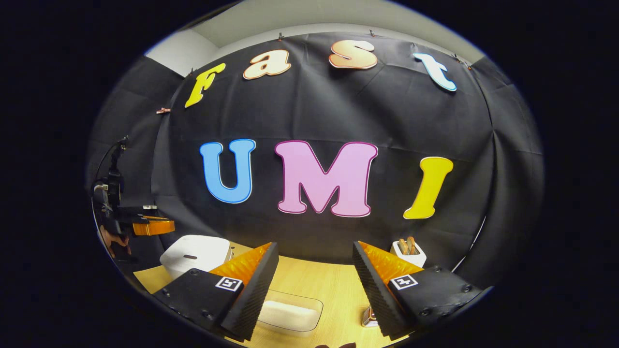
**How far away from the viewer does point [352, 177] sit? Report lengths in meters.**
Maybe 0.523 m.

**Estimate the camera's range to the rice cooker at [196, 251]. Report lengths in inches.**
15.3 in or so.

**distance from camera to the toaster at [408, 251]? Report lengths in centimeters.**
The camera is 49.2 cm from the toaster at [408, 251].

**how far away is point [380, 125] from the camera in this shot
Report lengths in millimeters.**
Looks like 476 mm.

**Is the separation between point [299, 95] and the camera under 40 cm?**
nope

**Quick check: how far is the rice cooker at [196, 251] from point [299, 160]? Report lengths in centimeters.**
About 55.9 cm, straight-line.

